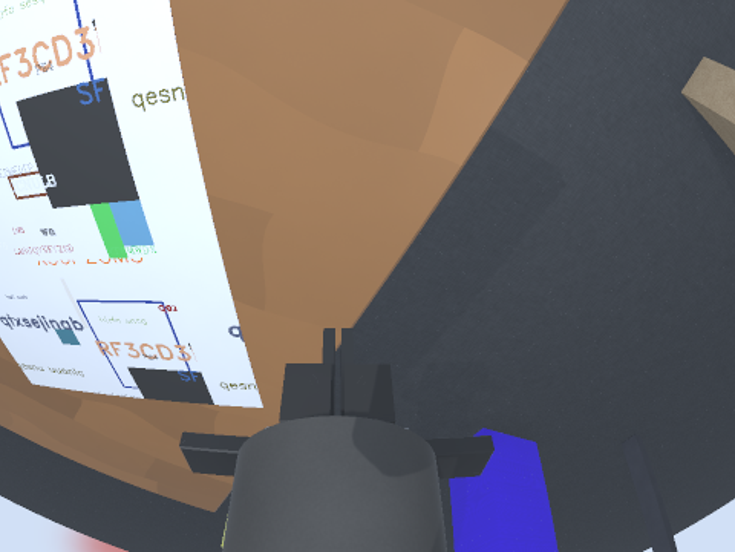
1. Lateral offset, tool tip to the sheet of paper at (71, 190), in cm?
left: 13.7 cm
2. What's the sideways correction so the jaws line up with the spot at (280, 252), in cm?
left: 2.8 cm
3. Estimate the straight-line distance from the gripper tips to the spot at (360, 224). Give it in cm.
approximately 6.4 cm
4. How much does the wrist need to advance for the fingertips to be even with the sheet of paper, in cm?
approximately 6.8 cm
